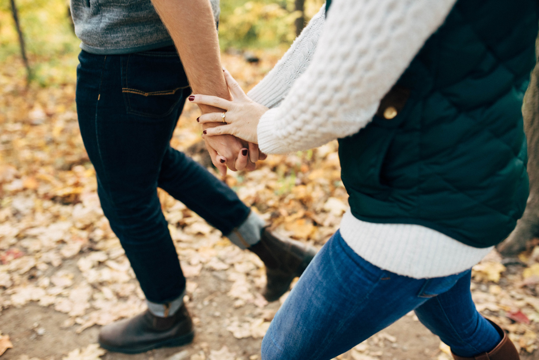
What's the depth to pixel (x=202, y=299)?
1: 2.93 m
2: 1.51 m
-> 2
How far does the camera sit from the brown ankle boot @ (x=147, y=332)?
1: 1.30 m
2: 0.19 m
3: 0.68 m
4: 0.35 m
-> 1
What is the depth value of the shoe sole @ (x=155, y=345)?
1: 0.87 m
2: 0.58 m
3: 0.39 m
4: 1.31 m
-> 4
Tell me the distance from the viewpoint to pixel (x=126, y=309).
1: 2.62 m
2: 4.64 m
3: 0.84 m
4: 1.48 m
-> 4
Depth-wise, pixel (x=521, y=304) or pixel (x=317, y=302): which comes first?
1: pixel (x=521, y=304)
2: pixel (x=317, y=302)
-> 2
